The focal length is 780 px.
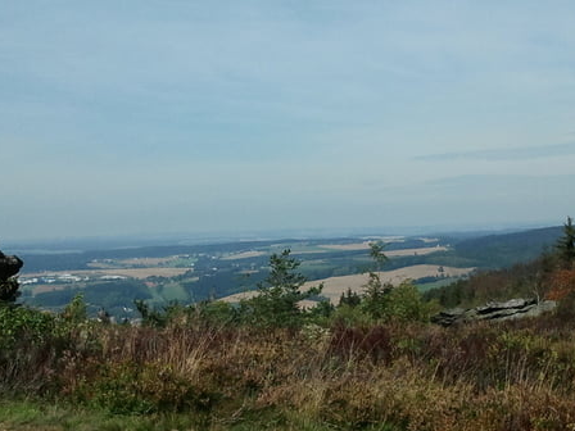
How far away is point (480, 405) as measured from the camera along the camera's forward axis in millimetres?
7870

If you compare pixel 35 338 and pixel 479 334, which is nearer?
pixel 35 338

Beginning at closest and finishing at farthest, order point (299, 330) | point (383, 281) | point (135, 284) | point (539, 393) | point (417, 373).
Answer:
point (539, 393) < point (417, 373) < point (299, 330) < point (383, 281) < point (135, 284)

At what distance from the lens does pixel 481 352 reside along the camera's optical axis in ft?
36.9

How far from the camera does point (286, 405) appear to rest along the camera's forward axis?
30.4 feet

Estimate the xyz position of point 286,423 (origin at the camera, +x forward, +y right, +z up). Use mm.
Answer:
(9000, -4, -2435)

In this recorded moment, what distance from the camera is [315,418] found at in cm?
903

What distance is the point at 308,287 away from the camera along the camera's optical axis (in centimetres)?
1991

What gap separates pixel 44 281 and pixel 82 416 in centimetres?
4925

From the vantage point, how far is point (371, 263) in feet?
76.0

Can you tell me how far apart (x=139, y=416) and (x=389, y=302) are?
13997 mm

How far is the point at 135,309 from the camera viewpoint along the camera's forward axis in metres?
18.6

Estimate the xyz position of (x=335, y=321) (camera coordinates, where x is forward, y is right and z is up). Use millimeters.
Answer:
(14907, 934, -2053)

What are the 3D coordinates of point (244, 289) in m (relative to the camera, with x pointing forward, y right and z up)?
(18.18, -1.00, -1.74)

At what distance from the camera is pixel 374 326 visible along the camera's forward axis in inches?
507

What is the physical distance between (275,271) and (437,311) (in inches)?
440

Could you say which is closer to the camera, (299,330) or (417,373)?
(417,373)

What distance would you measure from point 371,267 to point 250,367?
13318mm

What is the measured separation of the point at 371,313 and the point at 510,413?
12.9 meters

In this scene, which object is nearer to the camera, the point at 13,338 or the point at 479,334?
the point at 13,338

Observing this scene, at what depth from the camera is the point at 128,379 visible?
946 centimetres

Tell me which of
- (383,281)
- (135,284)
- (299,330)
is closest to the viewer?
(299,330)

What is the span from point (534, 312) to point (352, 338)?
42.8 feet
